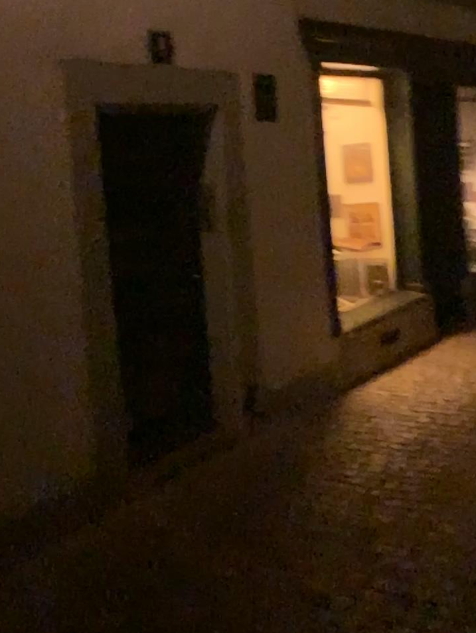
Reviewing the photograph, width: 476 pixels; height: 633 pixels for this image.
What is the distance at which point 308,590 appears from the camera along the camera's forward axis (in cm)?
400

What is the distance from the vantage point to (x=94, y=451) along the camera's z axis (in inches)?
196

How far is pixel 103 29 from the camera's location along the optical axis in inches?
192

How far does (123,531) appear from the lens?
4683mm

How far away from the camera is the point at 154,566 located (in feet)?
14.1
